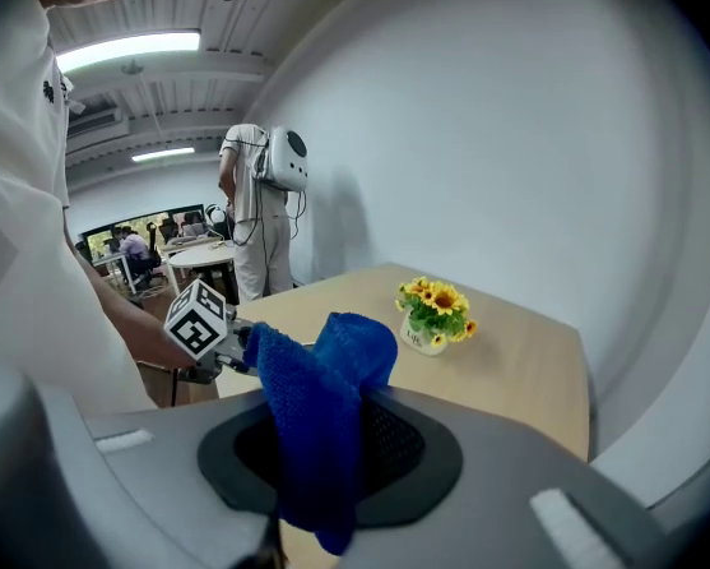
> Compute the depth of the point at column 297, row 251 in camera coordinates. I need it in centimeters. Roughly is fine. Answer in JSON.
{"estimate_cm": 206}
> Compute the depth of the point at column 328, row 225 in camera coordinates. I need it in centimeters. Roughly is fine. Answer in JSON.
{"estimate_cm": 154}
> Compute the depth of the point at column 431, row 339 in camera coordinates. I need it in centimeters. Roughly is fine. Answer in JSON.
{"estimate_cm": 44}
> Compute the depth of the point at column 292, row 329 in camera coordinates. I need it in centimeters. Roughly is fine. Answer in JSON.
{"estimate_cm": 54}
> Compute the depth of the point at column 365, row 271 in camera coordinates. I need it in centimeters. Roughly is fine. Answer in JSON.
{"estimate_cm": 102}
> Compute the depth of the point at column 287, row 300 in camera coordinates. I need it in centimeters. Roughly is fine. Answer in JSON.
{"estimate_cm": 70}
